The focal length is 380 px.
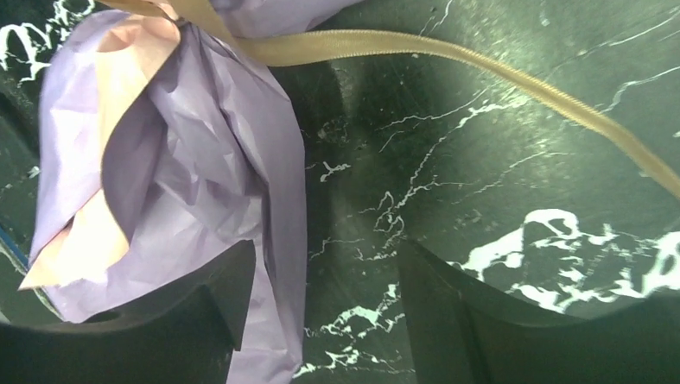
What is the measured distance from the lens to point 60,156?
0.126 m

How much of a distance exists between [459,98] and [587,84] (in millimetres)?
46

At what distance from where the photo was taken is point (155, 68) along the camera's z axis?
0.103 metres

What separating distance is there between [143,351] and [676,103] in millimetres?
182

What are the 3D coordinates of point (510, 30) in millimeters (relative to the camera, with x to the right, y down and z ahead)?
(63, -60, 141)

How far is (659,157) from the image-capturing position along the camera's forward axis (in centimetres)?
14.5

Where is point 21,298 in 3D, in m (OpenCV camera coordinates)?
(-0.228, 0.076, 0.257)

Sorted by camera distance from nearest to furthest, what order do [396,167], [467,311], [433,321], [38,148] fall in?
[467,311] → [433,321] → [396,167] → [38,148]

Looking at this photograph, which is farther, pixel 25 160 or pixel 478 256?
pixel 25 160

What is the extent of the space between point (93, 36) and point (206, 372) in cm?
10.1

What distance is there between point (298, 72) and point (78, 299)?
0.475 feet

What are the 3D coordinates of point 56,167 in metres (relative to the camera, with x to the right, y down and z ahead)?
(-0.100, -0.009, 0.128)

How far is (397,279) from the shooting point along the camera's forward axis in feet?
0.618

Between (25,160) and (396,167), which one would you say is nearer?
(396,167)

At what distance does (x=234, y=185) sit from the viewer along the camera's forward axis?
12.1 cm

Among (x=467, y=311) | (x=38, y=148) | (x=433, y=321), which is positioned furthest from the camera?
(x=38, y=148)

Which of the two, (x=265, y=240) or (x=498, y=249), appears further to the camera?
(x=498, y=249)

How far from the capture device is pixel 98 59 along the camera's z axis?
0.338ft

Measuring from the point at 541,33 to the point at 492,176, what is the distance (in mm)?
57

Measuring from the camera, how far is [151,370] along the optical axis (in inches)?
2.48

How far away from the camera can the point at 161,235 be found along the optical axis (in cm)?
15.4

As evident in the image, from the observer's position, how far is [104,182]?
11.7cm

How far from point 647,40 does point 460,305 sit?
0.407 ft
